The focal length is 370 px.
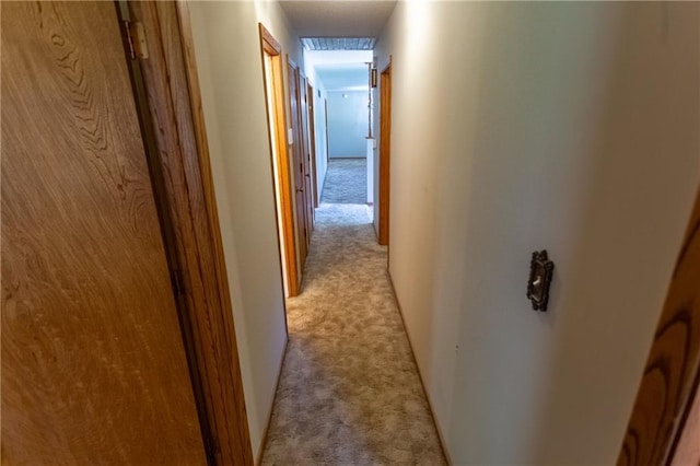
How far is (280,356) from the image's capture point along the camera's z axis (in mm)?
2328

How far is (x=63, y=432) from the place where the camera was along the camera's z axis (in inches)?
51.3

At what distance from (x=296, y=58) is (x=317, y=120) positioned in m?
3.72

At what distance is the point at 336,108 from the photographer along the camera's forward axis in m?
12.1

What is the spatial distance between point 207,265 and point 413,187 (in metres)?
1.47

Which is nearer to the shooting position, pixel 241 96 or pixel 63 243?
pixel 63 243

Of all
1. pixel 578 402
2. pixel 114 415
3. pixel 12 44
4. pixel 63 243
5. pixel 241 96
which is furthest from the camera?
pixel 241 96

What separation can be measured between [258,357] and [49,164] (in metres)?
1.17

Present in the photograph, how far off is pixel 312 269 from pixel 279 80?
6.04 feet

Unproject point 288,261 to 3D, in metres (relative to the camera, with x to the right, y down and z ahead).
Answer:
(-0.52, 0.24, 3.06)

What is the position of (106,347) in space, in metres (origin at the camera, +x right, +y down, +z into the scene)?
(-0.82, 0.39, 1.24)

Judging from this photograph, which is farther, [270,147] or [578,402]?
[270,147]

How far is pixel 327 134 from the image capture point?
1128 centimetres

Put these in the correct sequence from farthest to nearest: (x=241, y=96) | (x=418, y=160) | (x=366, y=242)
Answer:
(x=366, y=242) → (x=418, y=160) → (x=241, y=96)

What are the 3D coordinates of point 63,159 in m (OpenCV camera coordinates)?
(-0.81, -0.21, 1.03)

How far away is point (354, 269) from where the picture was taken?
3.73 m

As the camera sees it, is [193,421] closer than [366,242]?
Yes

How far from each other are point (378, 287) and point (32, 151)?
8.94ft

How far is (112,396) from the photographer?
130 centimetres

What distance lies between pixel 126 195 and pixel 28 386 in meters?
0.74

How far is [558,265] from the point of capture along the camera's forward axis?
0.80 m

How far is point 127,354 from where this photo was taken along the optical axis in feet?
4.14

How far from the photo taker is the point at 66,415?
128 cm
